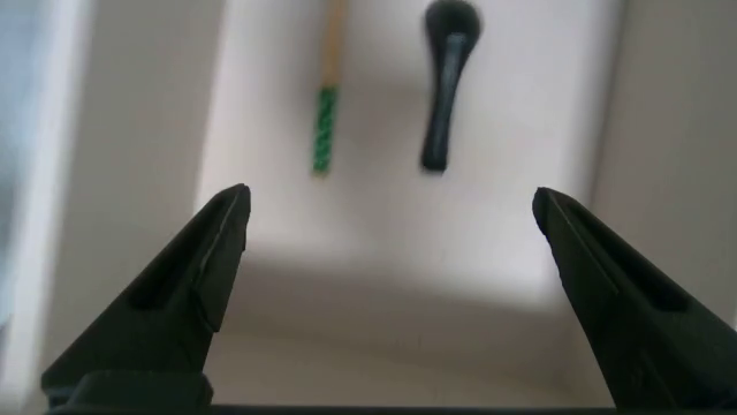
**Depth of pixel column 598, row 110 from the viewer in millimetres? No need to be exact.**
305 mm

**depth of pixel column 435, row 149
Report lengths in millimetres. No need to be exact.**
310 mm

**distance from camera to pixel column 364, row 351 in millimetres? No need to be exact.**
318 mm

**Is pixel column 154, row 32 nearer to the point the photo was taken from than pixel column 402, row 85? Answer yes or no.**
Yes

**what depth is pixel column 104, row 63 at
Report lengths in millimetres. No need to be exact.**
199 mm

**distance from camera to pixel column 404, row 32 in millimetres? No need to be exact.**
325 mm

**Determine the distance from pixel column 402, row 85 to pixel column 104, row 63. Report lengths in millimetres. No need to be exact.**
213 mm

